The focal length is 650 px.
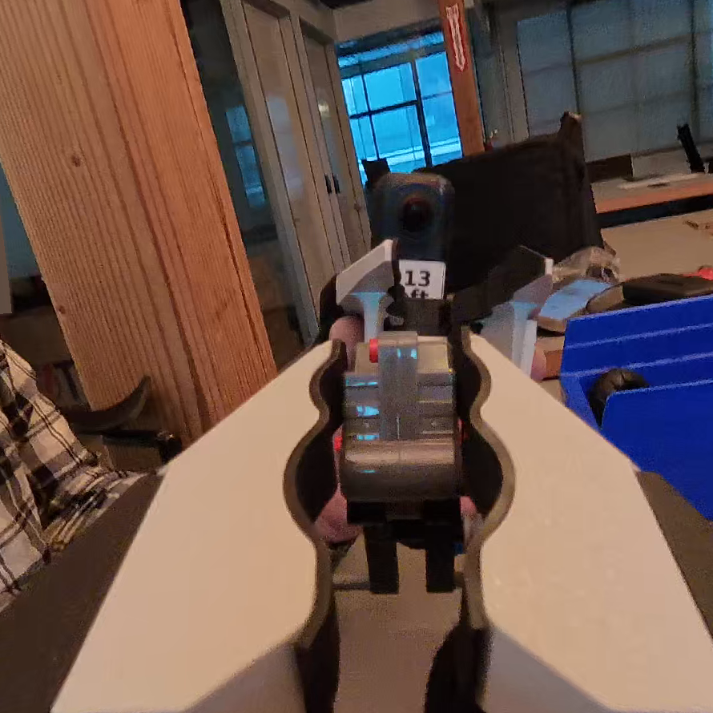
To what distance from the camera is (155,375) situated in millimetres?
748

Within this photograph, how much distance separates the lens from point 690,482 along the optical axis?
0.390 m

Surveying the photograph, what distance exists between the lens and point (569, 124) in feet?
3.568

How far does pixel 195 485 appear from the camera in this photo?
0.091 m

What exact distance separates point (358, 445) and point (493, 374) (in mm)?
29

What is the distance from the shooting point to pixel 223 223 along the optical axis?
818 millimetres

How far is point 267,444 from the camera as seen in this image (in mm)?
99

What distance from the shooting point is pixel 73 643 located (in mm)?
69

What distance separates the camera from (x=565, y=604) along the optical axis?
70 millimetres

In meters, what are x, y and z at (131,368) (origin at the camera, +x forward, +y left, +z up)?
(0.753, 0.253, -0.021)

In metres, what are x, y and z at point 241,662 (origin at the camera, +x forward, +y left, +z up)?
(0.066, 0.012, -0.032)

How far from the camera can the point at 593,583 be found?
0.239 feet

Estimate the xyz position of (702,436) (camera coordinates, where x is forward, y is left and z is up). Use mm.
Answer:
(376, -211, -51)
